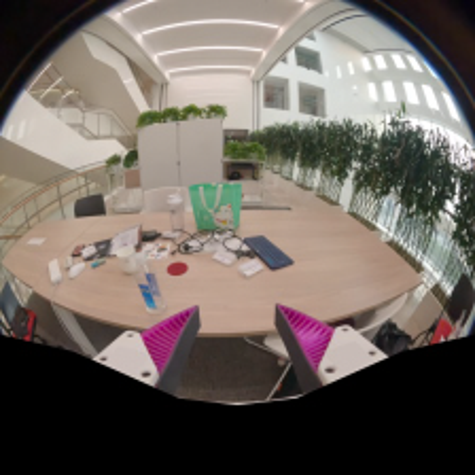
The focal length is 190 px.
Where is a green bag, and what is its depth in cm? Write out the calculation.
Location: (215, 204)
Opposite edges: (215, 185), (215, 227)
Size in pixels = 227 - 185 = 42 px
Real size ≈ 23.5 cm
Distance from the camera = focal length * real size / size in pixels = 190 * 23.5 / 42 = 106.3 cm
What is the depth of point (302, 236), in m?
1.046
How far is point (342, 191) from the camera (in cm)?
293.6
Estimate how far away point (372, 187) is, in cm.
201.6
